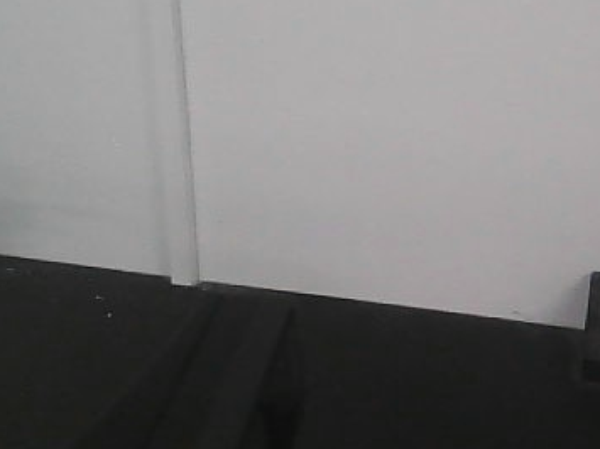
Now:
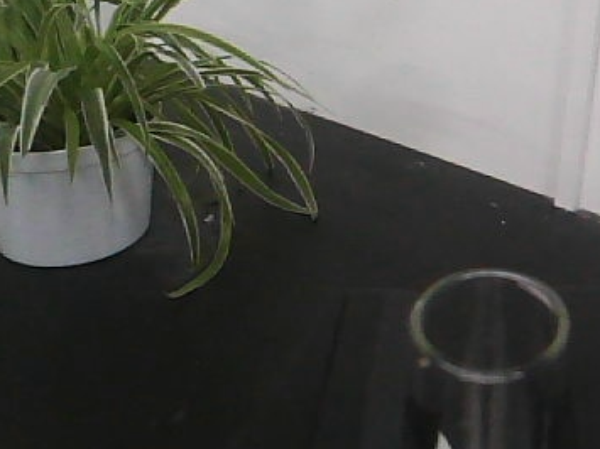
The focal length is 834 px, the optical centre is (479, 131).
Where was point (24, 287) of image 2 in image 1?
out of view
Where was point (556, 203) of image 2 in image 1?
[174, 281]
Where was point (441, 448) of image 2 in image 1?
out of view
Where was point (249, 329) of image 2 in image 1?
out of view
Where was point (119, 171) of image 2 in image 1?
out of view
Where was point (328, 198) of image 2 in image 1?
out of view
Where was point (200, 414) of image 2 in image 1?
out of view
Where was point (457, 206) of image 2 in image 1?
[52, 309]
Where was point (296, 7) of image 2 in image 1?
out of view
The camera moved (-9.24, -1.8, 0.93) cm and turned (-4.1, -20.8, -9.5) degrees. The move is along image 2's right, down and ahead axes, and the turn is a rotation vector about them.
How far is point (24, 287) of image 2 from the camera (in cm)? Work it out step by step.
Same point in image 1: out of view, so can't triangulate
Depth ≈ 76.0 cm
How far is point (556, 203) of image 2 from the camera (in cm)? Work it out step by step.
Same point in image 1: (174, 281)
Lens distortion: small
Without the rotation = (174, 281) rotated by (4.1, 20.8, 9.5) degrees = (475, 188)
Parallax in x = 475 - 556 = -81 px
Pixels from centre = 475 - 479 = -4 px
Depth = (focal length · move right - pixels from centre · move ahead) / parallax = (834 · (-9.24) - (-4) · 0.93) / (-81) = (-7706.16 - (-3.72)) / (-81) = -7702.44 / (-81) = 95.1 cm
